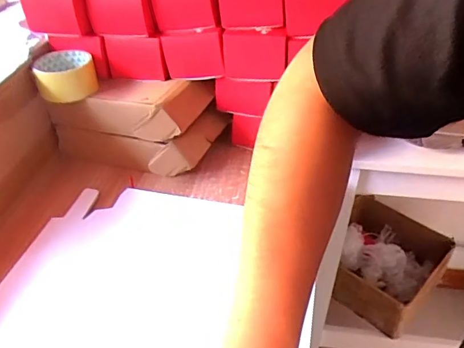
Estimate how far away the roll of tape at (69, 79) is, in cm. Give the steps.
Endpoints: (33, 76), (96, 76)
True size ≈ 9.2 cm
Apparent size = 96 − 33 = 63 px
Focal length ≈ 420 px
Distance from the camera = focal length × true size / apparent size = 420 × 9.2 / 63 = 61.3 cm
